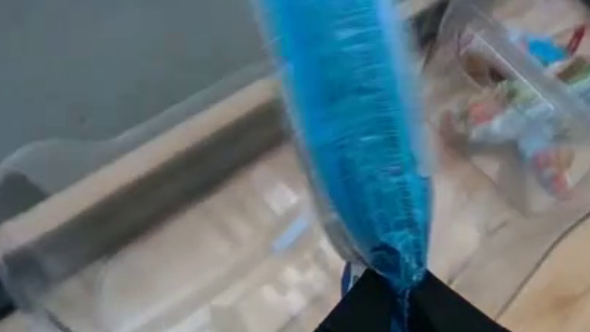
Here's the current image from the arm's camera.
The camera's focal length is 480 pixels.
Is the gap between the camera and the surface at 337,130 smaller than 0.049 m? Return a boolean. false
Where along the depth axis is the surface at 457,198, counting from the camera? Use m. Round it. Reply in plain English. 0.33 m from the camera.
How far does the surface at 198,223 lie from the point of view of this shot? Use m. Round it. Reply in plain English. Roughly 0.30 m from the viewpoint.
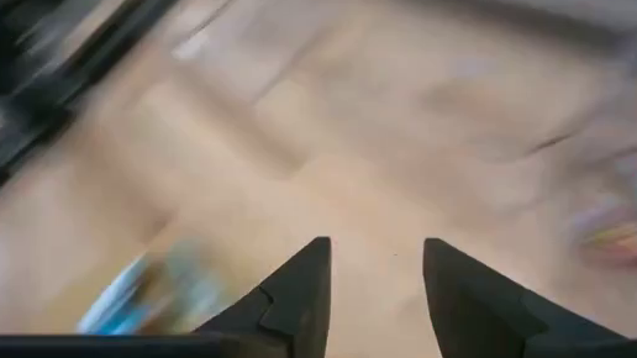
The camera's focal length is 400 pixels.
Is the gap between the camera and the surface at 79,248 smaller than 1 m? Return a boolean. true
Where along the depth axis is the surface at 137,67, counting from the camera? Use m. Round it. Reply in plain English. 0.56 m from the camera.
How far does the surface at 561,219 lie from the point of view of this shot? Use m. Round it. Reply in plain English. Roughly 0.26 m from the viewpoint.
